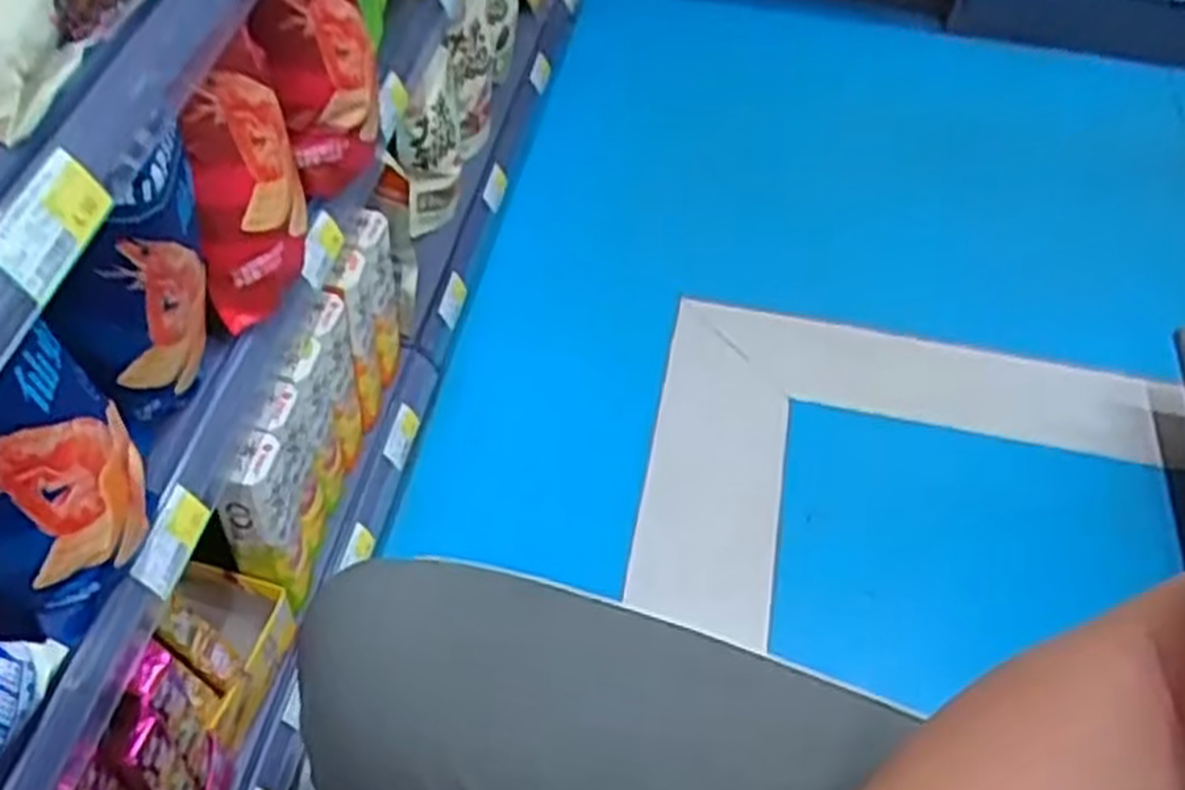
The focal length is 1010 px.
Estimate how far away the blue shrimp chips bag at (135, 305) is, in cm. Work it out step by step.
Edges: (176, 122), (142, 450)
Real size ≈ 22.5 cm
Size in the image = √((176 − 142)² + (450 − 122)²) = 330 px
Distance = focal length × real size ÷ size in the image = 1010 × 22.5 ÷ 330 = 68.9 cm
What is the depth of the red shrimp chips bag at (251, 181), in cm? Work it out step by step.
Edges: (225, 49), (268, 316)
Real size ≈ 20.7 cm
Size in the image = √((268 − 225)² + (316 − 49)²) = 270 px
Distance = focal length × real size ÷ size in the image = 1010 × 20.7 ÷ 270 = 77.4 cm
